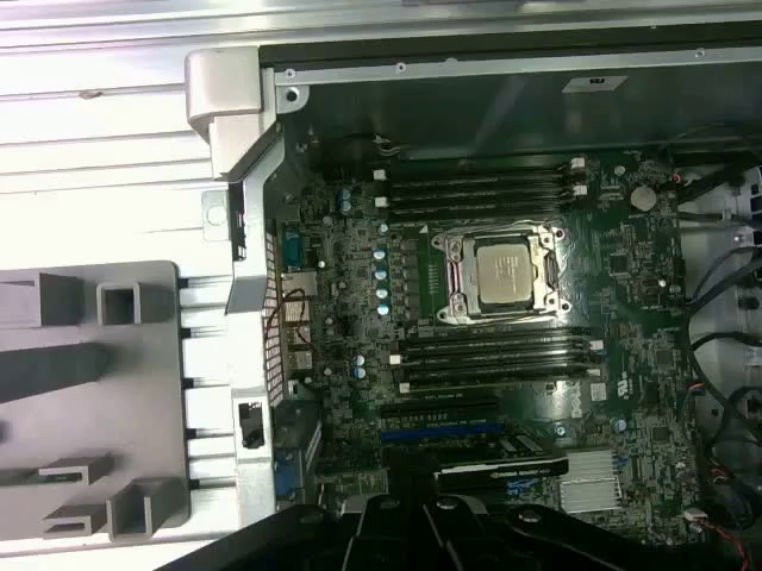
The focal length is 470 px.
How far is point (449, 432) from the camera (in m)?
0.343
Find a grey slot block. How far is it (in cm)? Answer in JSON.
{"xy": [32, 371], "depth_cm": 29.2}
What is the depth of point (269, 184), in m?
0.232
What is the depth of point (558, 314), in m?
0.359
